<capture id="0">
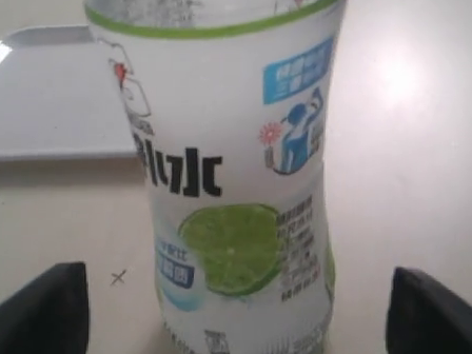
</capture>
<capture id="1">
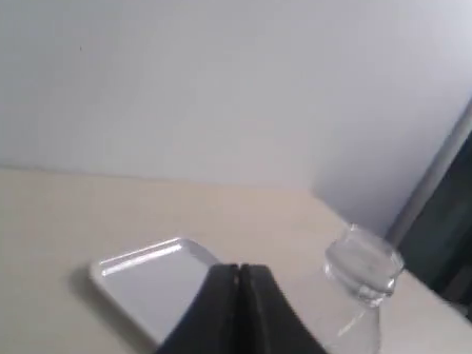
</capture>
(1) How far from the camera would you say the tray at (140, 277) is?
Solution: Approximately 0.564 m
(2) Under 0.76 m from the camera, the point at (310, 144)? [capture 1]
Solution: No
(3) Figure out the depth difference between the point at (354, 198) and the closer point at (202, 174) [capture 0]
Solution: Approximately 0.134 m
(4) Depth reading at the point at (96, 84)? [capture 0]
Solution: Approximately 0.392 m
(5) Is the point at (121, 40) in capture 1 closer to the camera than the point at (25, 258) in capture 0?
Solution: No
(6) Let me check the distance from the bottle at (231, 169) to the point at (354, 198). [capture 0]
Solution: Approximately 0.151 m
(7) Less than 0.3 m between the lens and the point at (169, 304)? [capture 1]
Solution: No
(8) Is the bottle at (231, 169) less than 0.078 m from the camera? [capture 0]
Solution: No
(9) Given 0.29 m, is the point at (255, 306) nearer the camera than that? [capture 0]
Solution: Yes
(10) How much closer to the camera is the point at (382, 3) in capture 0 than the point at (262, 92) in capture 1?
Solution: 0.381 m
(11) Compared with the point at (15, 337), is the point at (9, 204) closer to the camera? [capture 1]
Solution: No
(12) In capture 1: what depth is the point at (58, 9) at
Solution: Approximately 0.585 m
